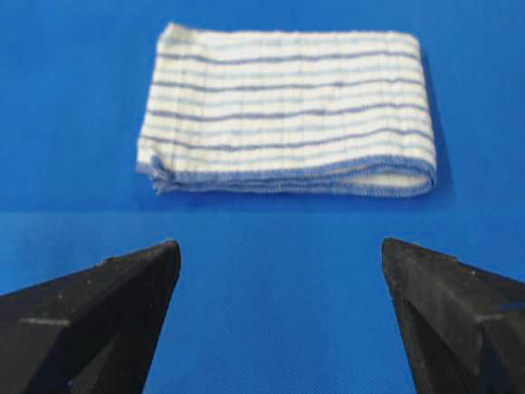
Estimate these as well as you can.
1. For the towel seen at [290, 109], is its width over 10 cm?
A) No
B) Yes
B)
